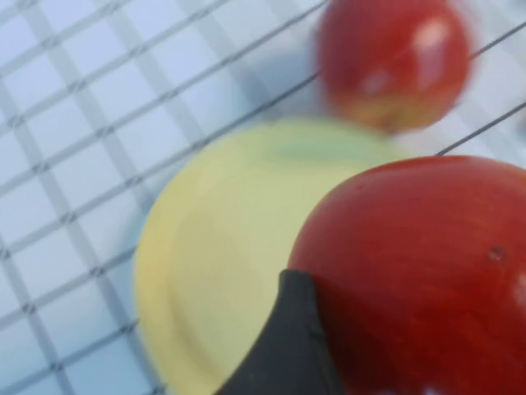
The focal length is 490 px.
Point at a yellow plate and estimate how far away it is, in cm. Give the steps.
Pixel: (223, 225)
Opposite edges: (147, 345), (324, 122)
Size in pixels = sqrt((324 - 147)^2 + (345 - 122)^2) = 285 px
Actual size: about 15.7 cm
Distance = focal length * actual size / size in pixels = 490 * 15.7 / 285 = 27.0 cm
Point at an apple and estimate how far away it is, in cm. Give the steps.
Pixel: (395, 57)
Opposite edges: (320, 66), (471, 66)
Size in pixels = 471 - 320 = 151 px
Actual size: about 7.1 cm
Distance = focal length * actual size / size in pixels = 490 * 7.1 / 151 = 23.0 cm
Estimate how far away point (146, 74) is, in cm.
32.5
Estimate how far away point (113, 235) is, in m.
0.304
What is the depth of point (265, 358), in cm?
7.9
